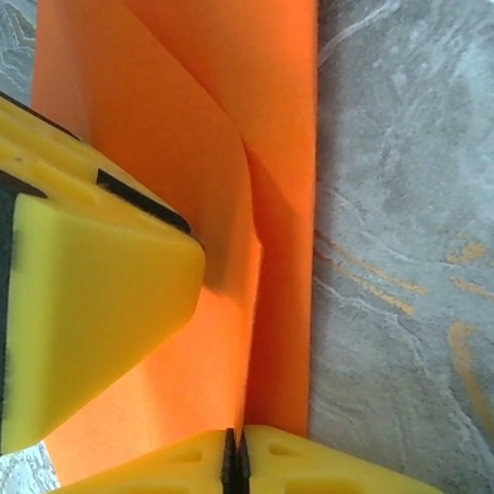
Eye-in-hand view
1. From the tips of the fingers, how far forward along the approach axis is the orange paper at column 169, row 62? Tell me briefly.
4.0 cm more.
2. In the gripper frame, what is the left/right and up/down move toward the orange paper at column 169, row 62? Tell me briefly.
Correction is 1.4 cm left and 6.7 cm up.
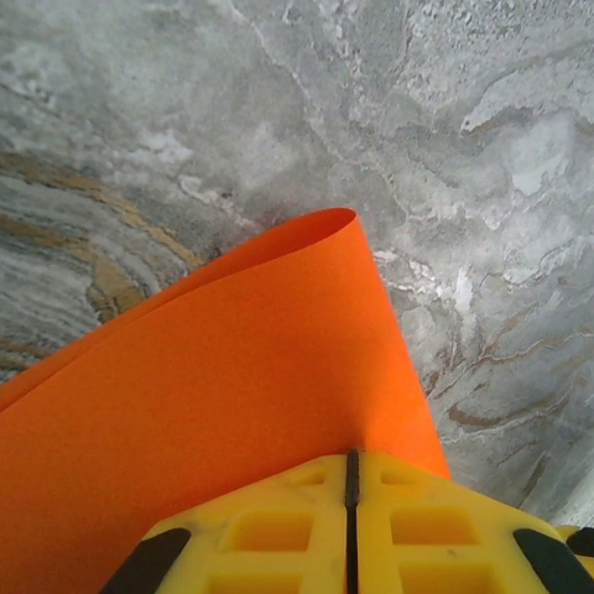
3. In the gripper frame, what is the left/right and up/down move toward the orange paper at column 267, row 364? Tell me briefly.
Correction is 1.3 cm left and 3.0 cm up.
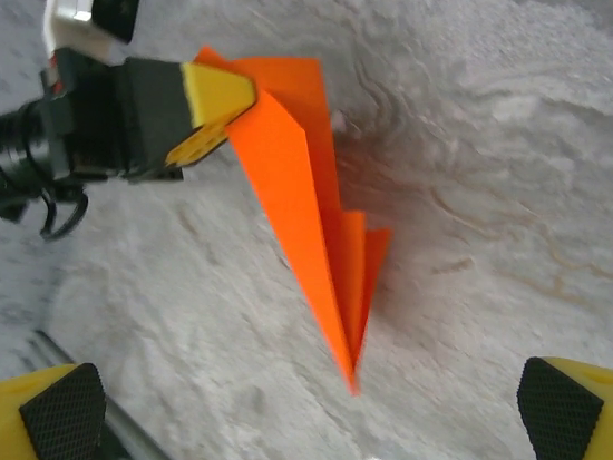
4. In the gripper frame, what is the left/right and up/down move toward the orange paper at column 281, row 138? Tell me briefly.
Correction is 1.4 cm left and 1.1 cm up.
